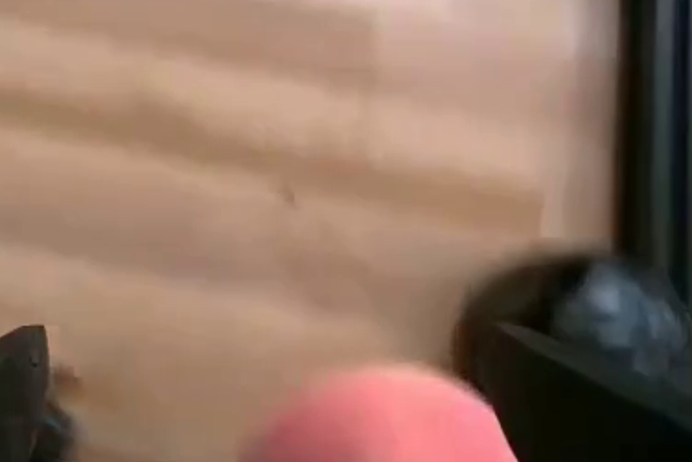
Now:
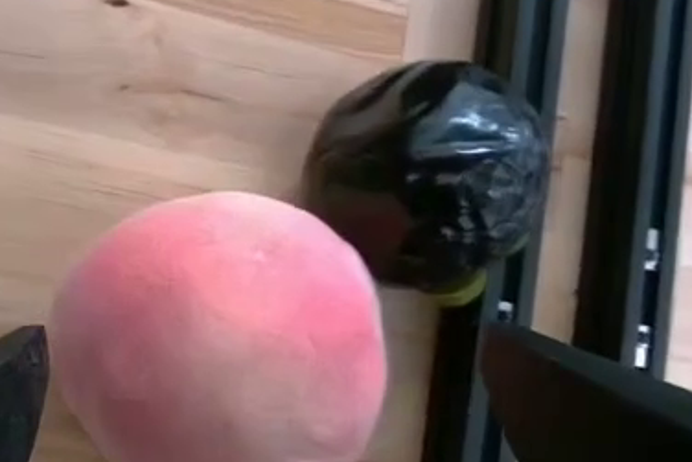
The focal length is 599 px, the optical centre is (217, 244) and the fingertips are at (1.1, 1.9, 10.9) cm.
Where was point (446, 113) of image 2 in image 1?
[586, 295]
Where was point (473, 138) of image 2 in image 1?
[613, 318]
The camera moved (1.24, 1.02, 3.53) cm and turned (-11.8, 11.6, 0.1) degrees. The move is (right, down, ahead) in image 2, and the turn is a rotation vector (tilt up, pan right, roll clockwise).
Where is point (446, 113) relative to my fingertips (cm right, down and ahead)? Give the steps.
In image 1: (586, 295)
Lens distortion: small
Corrected for the turn = (586, 295) rotated by (11.8, -11.6, -0.1) degrees = (436, 171)
Parallax in y = 171 - 113 = 58 px
Pixels from centre = 171 - 244 = -73 px
Depth = (focal length × move down - pixels from centre × move ahead) / parallax = (599 × 1.02 - (-73) × 3.53) / 58 = (610.98 - (-257.69)) / 58 = 868.67 / 58 = 15.0 cm
Right of the camera = (x - centre x) × depth / focal length = (446 - 217) × 15.0 / 599 = 5.7 cm
Down from the camera = (y - centre y) × depth / focal length = (113 - 244) × 15.0 / 599 = -3.3 cm
Offset = (right, down, depth) - fingertips = (5.7, -3.3, 15.0) - (1.1, 1.9, 10.9) = (4.6, -5.2, 4.1) cm
Is that point where the fingertips would close? no
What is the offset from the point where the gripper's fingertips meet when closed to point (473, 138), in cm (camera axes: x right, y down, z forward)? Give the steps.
In image 1: (613, 318)
Lens distortion: small
Corrected for the turn = (613, 318) rotated by (11.8, -11.6, -0.1) degrees = (456, 192)
Parallax in y = 192 - 138 = 54 px
Pixels from centre = 192 - 244 = -52 px
Depth = (focal length × move down - pixels from centre × move ahead) / parallax = (599 × 1.02 - (-52) × 3.53) / 54 = (610.98 - (-183.56)) / 54 = 794.54 / 54 = 14.7 cm
Right of the camera = (x - centre x) × depth / focal length = (473 - 217) × 14.7 / 599 = 6.3 cm
Down from the camera = (y - centre y) × depth / focal length = (138 - 244) × 14.7 / 599 = -2.6 cm
Offset = (right, down, depth) - fingertips = (6.3, -2.6, 14.7) - (1.1, 1.9, 10.9) = (5.2, -4.5, 3.8) cm
Is that point where the fingertips would close? no
